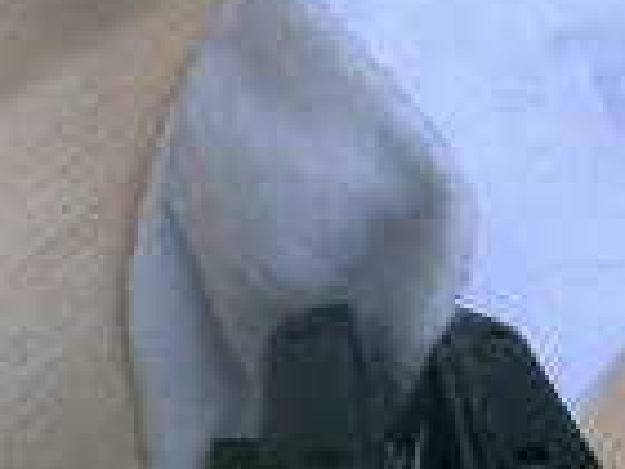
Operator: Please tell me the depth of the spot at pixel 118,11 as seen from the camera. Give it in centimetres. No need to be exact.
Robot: ~14 centimetres.
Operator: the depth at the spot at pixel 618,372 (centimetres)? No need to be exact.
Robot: ~17 centimetres.
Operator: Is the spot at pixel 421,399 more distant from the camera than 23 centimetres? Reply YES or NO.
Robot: NO.
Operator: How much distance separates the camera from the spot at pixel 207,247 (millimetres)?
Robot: ~111 millimetres.
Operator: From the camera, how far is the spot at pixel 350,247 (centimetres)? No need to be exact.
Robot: ~10 centimetres.
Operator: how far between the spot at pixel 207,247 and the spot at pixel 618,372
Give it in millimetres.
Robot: ~87 millimetres.
